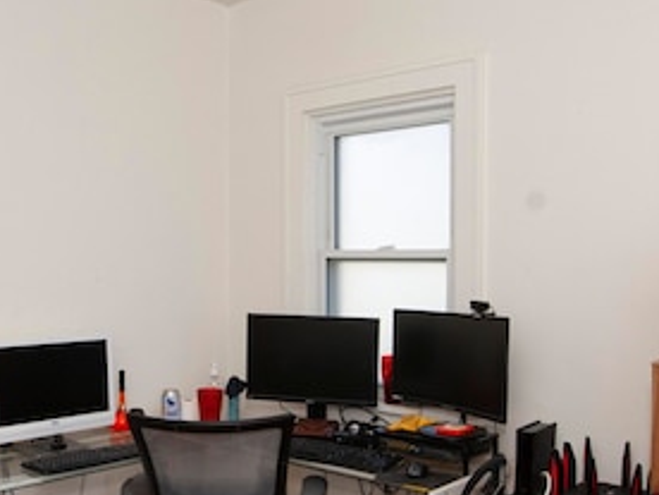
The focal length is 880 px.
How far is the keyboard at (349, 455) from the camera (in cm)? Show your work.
Edges: (290, 444), (395, 463)
True size ~ 37.3 cm
Apparent size = sqrt((395 - 290)**2 + (463 - 444)**2) = 107 px
Distance from the camera = focal length * true size / apparent size = 880 * 37.3 / 107 = 306.8 cm
